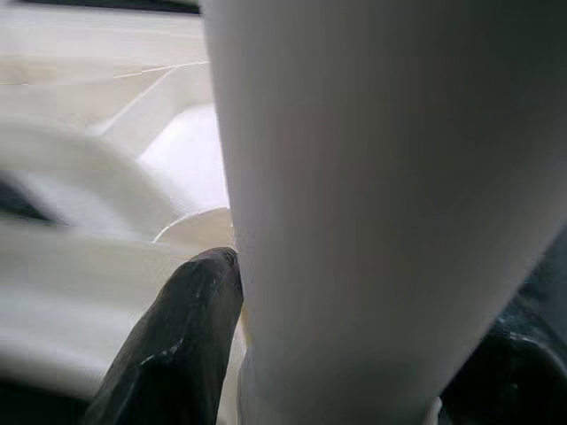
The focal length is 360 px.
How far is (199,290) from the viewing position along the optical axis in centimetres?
6.8

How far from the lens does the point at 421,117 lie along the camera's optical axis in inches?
2.16

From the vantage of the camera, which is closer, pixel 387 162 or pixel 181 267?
pixel 387 162

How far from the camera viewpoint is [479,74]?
0.05 meters

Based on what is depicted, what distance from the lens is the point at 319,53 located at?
5.4cm

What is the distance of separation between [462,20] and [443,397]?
6.2 cm

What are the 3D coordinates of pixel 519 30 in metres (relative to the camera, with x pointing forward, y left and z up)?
(0.049, -0.033, 0.025)

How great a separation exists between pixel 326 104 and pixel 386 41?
0.041 feet

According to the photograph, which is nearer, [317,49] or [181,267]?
[317,49]

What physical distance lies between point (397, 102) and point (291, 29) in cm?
2.0

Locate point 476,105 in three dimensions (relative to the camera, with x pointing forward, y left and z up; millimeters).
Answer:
(55, -30, 16)

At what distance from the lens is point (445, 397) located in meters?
0.06

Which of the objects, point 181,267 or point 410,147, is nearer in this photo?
point 410,147

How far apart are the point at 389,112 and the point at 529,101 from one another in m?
0.02

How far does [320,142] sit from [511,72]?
30 millimetres

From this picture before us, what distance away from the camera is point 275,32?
5.4 cm

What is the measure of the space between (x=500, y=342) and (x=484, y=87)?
42 mm

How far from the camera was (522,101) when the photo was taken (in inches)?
2.10

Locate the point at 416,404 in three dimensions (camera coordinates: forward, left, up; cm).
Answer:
(6.4, -2.4, -3.6)

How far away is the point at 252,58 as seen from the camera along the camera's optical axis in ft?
0.19

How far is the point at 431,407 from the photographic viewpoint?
66 mm
